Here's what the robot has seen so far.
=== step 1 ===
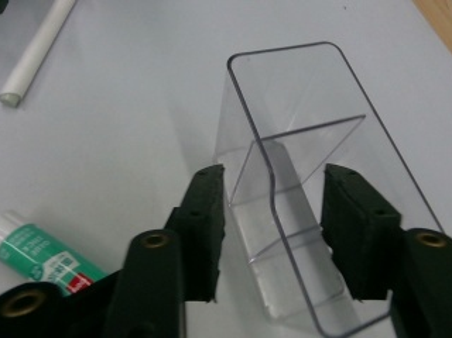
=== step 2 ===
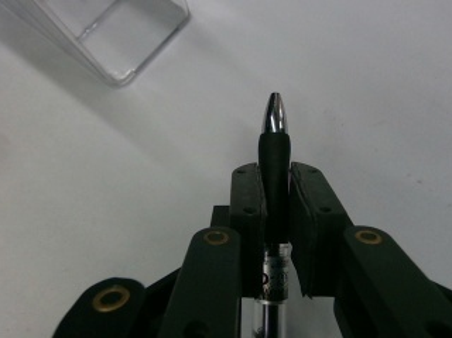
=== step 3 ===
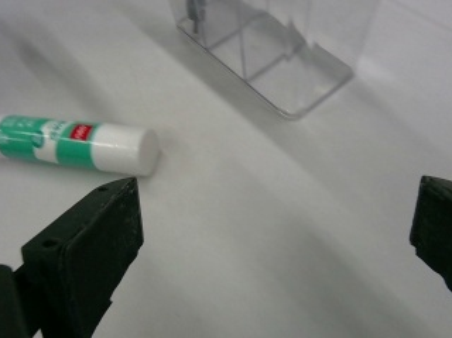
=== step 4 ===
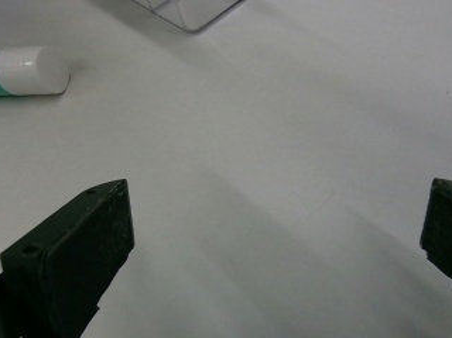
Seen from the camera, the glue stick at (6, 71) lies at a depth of 17 centimeters.
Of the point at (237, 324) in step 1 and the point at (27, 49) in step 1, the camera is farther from the point at (27, 49) in step 1.
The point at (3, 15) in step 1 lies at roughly 26 centimeters from the camera.
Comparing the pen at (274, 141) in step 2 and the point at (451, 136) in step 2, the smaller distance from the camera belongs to the pen at (274, 141) in step 2.
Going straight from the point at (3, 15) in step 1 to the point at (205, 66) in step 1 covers 17 centimeters.
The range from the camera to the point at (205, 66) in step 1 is 27 centimeters.
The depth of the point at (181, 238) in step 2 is 14 centimeters.
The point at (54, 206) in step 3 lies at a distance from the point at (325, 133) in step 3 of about 16 centimeters.
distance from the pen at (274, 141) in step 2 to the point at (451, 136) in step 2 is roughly 10 centimeters
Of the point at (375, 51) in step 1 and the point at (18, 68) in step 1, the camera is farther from the point at (375, 51) in step 1.
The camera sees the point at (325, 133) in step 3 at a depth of 17 centimeters.
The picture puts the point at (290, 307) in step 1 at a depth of 20 centimeters.
